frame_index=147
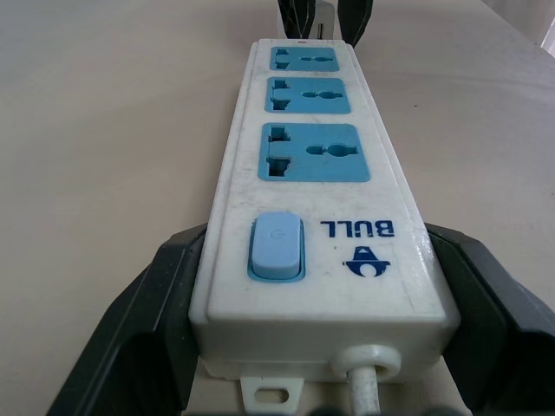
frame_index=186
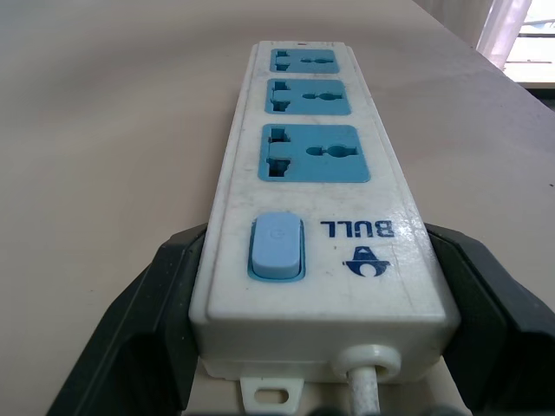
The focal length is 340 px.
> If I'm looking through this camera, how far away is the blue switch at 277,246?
about 77 mm
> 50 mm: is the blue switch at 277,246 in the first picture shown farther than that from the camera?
yep
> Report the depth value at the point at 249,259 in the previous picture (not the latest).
about 78 mm
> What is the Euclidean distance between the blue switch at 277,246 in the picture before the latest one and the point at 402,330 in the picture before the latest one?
about 31 mm
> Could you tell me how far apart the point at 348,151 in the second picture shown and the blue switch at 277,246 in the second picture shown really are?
about 52 mm
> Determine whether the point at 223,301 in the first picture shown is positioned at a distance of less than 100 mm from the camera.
yep
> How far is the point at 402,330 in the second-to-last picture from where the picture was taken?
about 69 mm
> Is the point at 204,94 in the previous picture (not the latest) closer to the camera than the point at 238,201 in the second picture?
nope
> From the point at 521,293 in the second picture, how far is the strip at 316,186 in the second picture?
about 54 mm
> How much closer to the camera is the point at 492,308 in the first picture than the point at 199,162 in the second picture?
97 mm
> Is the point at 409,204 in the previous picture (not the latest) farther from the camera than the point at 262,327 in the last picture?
yep
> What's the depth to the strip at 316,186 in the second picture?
about 97 mm
